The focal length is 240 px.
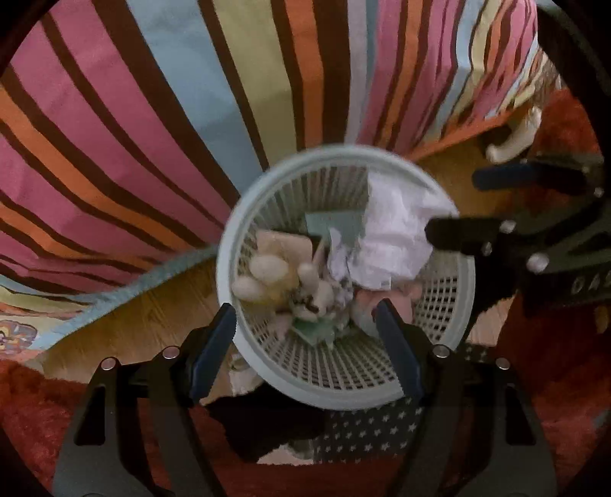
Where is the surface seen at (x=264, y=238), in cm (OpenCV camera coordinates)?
(-3.8, -1.0, 21.7)

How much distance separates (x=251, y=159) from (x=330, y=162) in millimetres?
79

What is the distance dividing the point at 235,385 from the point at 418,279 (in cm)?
32.3

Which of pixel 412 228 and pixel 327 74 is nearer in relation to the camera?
pixel 327 74

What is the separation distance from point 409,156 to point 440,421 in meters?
0.39

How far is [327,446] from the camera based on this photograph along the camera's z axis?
0.19m

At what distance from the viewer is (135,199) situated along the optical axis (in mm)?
136

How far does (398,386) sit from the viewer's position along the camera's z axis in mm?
174

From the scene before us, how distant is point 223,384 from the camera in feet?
1.20

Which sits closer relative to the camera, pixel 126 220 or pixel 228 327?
pixel 228 327

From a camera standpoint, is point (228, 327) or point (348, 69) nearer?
point (228, 327)

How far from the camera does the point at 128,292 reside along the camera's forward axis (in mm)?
255

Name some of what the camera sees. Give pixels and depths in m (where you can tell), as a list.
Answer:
- pale blue lattice basket (343,393): 0.173 m
- cream plush toy (267,273): 0.189 m
- striped bedcover (152,114): 0.095 m
- cream furniture leg (511,142)
- white crinkled wrapper (397,237): 0.208 m
- dark star-patterned cloth (362,431): 0.176 m

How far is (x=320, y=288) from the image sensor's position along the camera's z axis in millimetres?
222

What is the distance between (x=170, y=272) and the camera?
283 mm

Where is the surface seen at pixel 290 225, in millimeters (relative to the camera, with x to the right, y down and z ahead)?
(-18, -28, 281)

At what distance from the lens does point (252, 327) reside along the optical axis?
19.1 centimetres

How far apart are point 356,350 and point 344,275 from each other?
100mm
